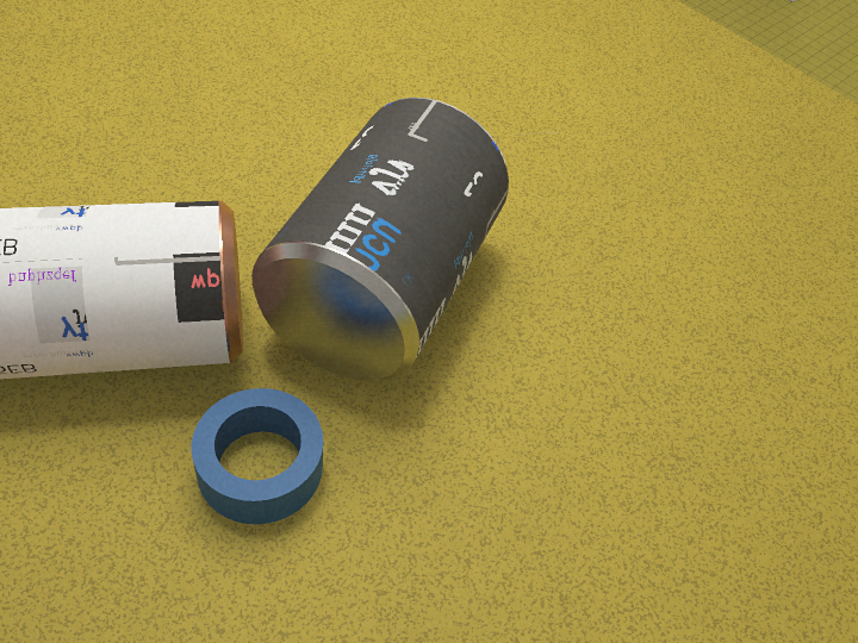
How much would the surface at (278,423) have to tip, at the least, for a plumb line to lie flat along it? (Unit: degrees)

0

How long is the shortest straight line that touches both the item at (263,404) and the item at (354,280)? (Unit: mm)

26

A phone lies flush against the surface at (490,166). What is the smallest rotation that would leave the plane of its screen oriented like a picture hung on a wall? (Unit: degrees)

38

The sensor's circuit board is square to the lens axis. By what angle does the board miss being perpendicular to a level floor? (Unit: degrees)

51

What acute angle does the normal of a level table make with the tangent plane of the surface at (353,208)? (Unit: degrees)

82

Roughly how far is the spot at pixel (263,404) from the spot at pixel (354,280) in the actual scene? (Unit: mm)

63

